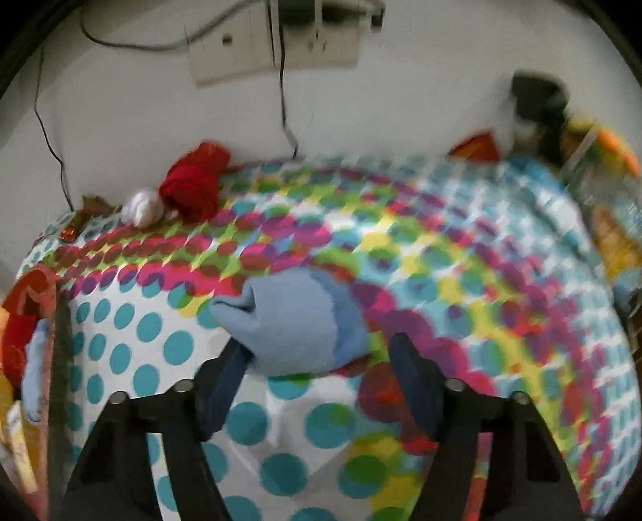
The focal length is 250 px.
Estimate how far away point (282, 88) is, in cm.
20.7
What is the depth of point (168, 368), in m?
0.13
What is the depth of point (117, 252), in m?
0.20
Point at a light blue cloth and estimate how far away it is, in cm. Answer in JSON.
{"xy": [297, 319], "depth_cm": 10.8}
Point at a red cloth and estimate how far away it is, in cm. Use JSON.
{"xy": [188, 190], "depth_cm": 18.8}
